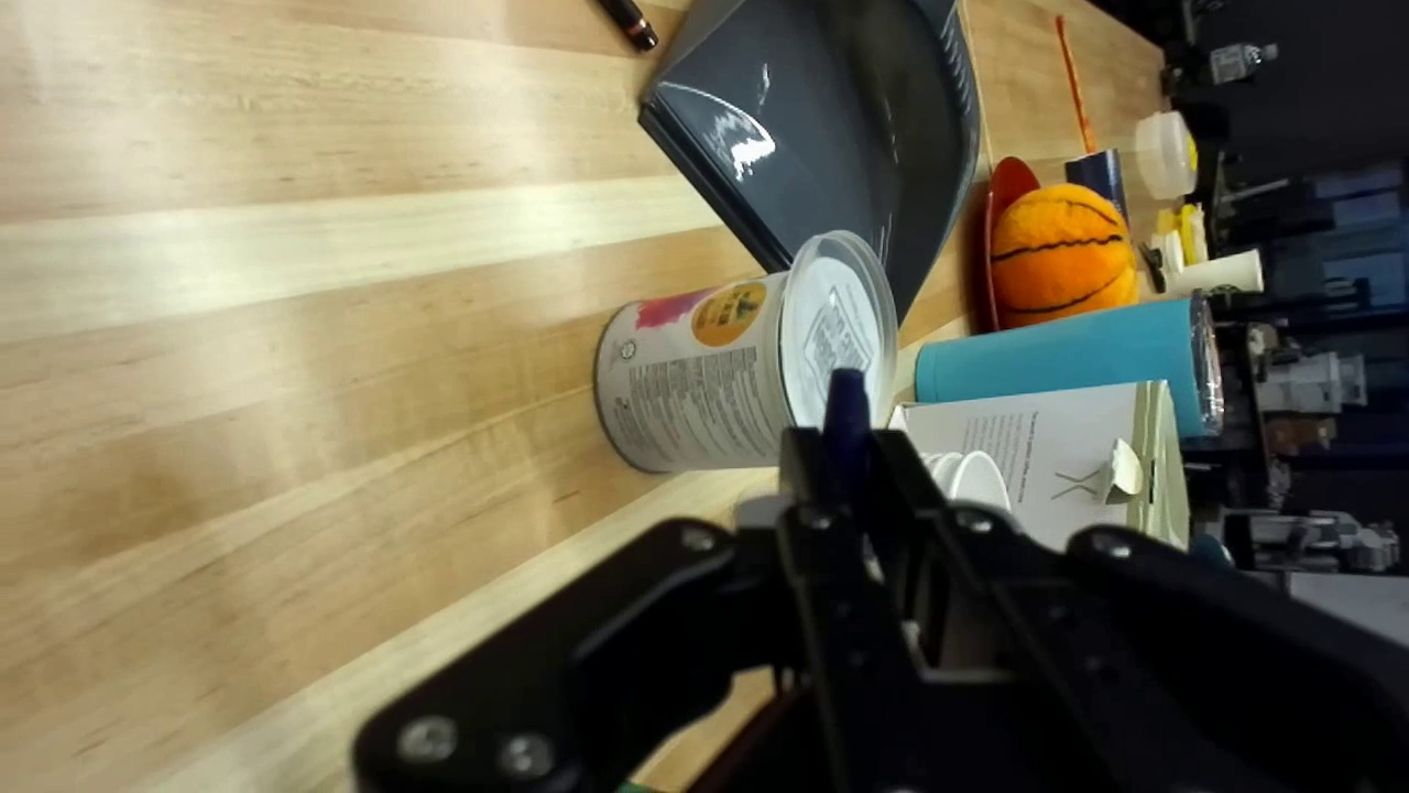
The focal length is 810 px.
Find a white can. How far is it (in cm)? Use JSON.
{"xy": [721, 356], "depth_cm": 28.1}
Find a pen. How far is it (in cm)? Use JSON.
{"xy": [639, 31], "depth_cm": 34.9}
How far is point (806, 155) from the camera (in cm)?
45.7
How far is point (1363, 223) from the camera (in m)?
4.726
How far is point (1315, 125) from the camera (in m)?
4.739
